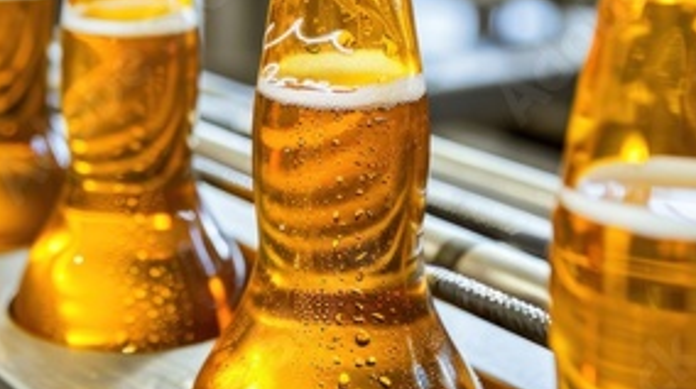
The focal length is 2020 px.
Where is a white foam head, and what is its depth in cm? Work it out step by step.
Pixel: (128, 18)
Edges: (62, 18), (194, 18)
Span in pixels = 194 - 62 = 132 px
Real span ≈ 3.7 cm
Distance = focal length · real span / span in pixels = 2020 · 3.7 / 132 = 56.6 cm
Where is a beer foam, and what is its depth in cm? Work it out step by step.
Pixel: (341, 79)
Edges: (258, 79), (425, 81)
Span in pixels = √((425 - 258)² + (81 - 79)²) = 167 px
Real span ≈ 3.9 cm
Distance = focal length · real span / span in pixels = 2020 · 3.9 / 167 = 47.2 cm
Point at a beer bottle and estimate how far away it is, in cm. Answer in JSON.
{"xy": [131, 123], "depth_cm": 56.2}
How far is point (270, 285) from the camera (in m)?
0.500
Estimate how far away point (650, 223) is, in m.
0.431
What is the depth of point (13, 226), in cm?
64.9
